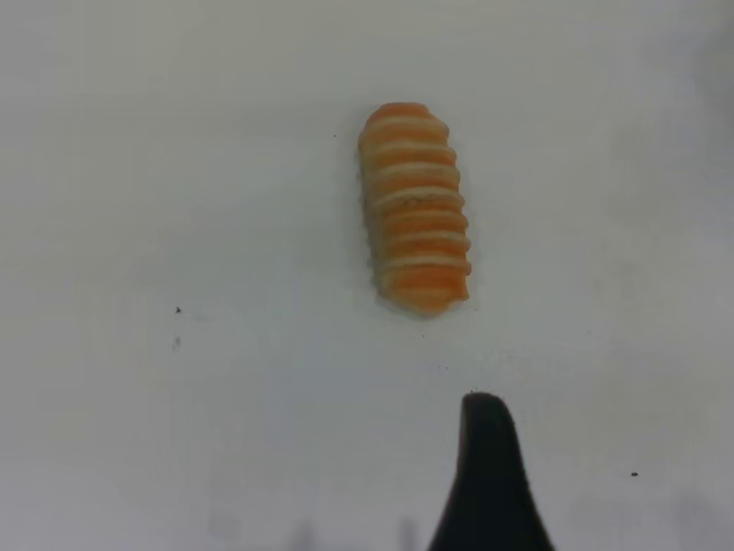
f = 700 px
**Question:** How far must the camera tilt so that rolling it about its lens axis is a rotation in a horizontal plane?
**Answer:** 22°

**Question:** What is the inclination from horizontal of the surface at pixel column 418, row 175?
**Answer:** 6°

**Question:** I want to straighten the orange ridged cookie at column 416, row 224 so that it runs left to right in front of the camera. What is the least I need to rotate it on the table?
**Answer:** 84°

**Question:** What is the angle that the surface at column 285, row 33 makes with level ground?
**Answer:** 0°

